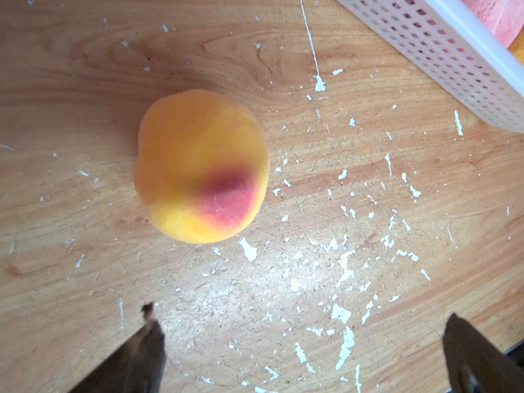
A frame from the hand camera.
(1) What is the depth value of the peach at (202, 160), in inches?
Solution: 5.2
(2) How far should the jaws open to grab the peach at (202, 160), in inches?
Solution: 2.7
